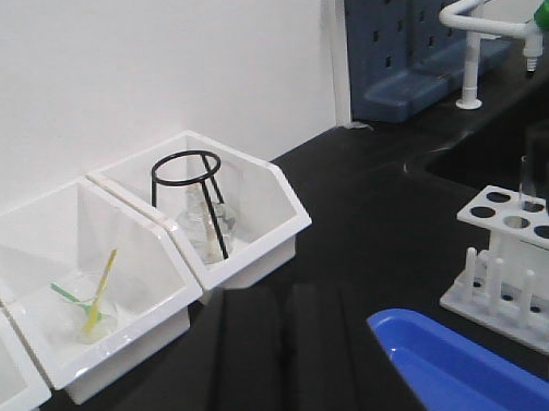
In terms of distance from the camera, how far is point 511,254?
509 millimetres

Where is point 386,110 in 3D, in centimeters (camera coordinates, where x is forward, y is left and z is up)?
(91.3, -19.3, 16.2)

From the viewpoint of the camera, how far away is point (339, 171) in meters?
0.827

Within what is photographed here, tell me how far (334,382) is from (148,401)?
0.094 feet

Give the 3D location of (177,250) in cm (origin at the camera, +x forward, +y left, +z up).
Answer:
(53.6, 9.6, -4.5)

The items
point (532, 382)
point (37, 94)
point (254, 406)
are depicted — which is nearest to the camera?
point (254, 406)

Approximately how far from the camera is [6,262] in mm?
617

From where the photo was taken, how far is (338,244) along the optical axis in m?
0.670

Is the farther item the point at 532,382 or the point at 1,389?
the point at 1,389

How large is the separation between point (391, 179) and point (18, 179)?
1.622 ft

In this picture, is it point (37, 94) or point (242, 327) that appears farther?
point (37, 94)

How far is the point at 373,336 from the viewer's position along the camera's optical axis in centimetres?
9.8

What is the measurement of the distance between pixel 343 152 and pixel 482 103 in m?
0.297

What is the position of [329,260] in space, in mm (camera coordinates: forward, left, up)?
(647, -66, -66)

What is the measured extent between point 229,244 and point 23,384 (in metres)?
0.282

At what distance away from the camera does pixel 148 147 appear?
0.720 m

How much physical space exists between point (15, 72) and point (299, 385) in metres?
0.593

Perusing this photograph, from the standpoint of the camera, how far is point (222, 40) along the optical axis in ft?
2.443

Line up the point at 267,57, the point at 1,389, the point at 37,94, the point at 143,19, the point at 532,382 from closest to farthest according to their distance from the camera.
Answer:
the point at 532,382 → the point at 1,389 → the point at 37,94 → the point at 143,19 → the point at 267,57

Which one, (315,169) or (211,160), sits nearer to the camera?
(211,160)

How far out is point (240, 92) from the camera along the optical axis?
2.614 ft

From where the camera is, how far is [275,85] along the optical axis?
33.07 inches

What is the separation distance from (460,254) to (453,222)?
66 mm
